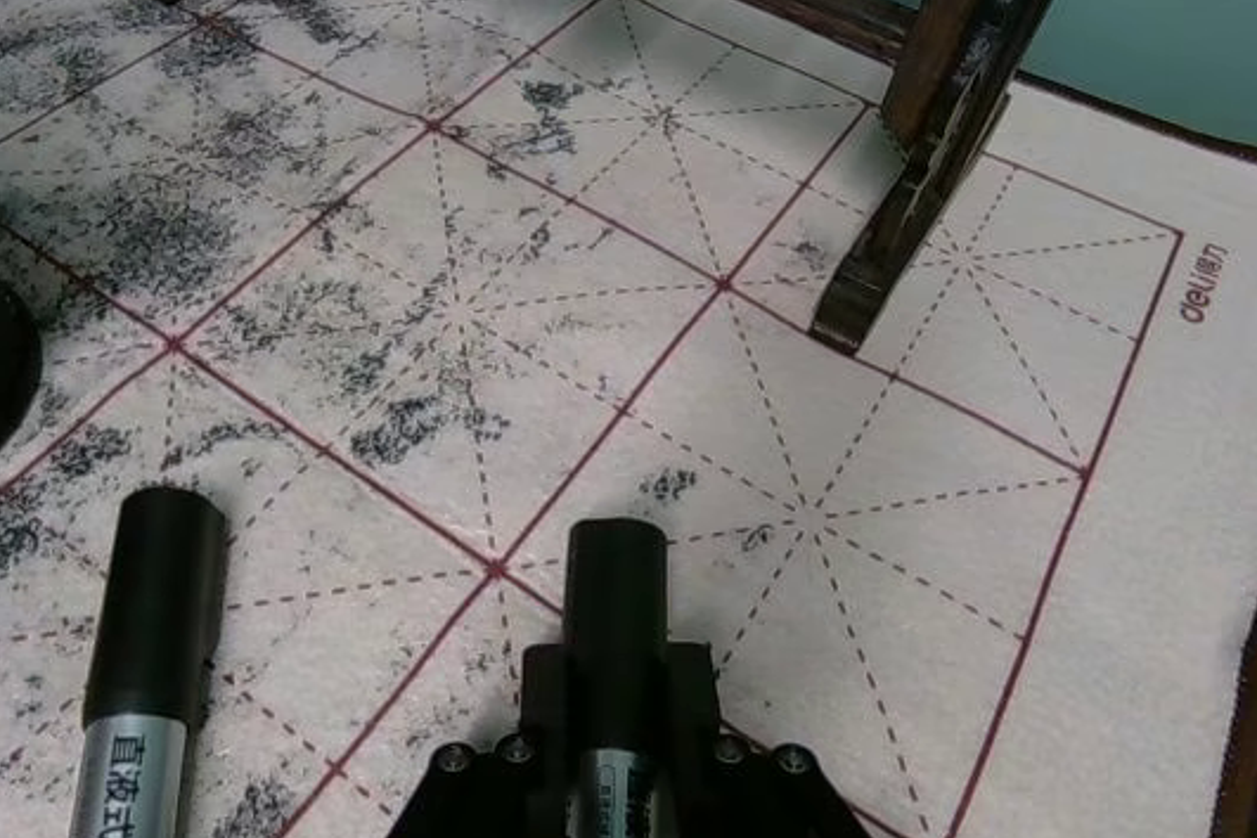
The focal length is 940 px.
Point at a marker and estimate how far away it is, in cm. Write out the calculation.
Position in the image: (159, 616)
Endpoints: (84, 711), (193, 732)
Apparent span = sqrt((193 - 84)^2 + (732 - 711)^2) = 111 px
Real span ≈ 1.9 cm
Depth = focal length * real span / apparent span = 940 * 1.9 / 111 = 16.1 cm
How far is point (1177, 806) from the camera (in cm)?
17.4
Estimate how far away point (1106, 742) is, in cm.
18.1
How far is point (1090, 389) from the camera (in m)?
0.232
